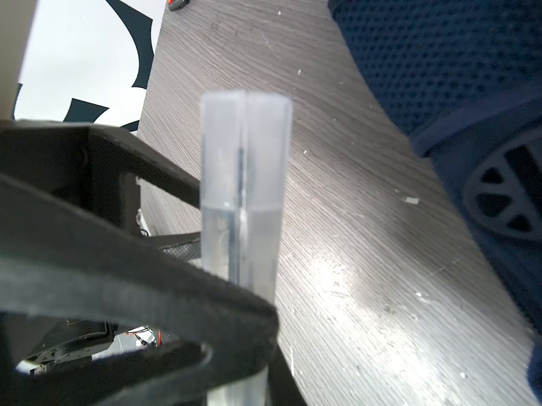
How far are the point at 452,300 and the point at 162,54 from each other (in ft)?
1.370

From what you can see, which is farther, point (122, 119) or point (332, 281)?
point (122, 119)

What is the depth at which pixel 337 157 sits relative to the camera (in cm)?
16.3

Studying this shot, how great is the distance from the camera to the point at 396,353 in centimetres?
14.1

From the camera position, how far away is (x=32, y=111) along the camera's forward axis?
336 millimetres

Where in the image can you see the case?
(243, 176)

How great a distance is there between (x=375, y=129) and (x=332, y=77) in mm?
47

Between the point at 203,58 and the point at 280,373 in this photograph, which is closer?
the point at 280,373

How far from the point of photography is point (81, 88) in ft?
1.193

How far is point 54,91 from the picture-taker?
1.119 feet

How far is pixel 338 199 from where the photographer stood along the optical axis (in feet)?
0.532

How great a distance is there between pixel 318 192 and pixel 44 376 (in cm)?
15.8

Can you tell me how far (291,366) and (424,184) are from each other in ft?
0.506

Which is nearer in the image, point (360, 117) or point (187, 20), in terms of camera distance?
point (360, 117)

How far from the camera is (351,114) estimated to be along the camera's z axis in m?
0.157

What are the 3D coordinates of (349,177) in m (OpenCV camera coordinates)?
(0.049, -0.015, 0.157)

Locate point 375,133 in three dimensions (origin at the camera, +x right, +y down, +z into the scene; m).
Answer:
(0.061, -0.039, 0.148)

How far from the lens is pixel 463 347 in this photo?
0.409 feet
